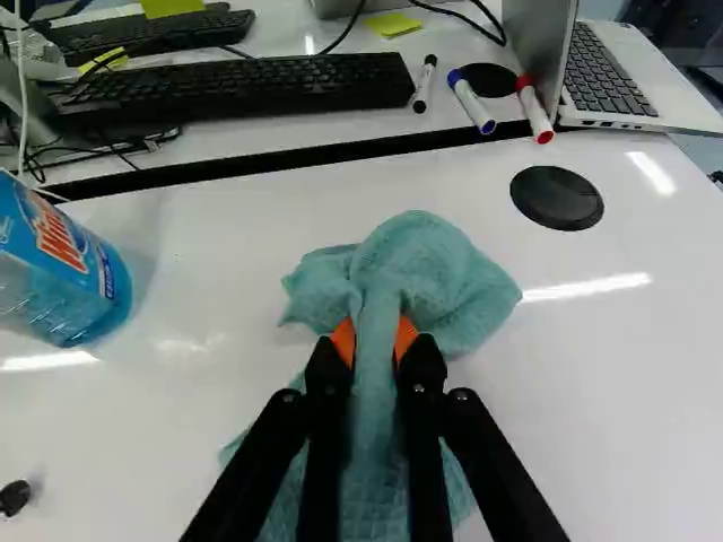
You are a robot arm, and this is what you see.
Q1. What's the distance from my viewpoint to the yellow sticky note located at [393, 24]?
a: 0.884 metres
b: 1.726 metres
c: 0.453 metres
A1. c

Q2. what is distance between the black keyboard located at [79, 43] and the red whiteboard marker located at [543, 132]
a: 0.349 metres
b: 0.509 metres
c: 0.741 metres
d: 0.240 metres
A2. c

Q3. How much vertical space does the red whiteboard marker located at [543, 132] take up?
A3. 0.020 metres

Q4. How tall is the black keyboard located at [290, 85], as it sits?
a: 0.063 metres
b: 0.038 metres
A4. b

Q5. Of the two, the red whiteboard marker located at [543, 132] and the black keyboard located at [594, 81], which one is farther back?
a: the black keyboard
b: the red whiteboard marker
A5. a

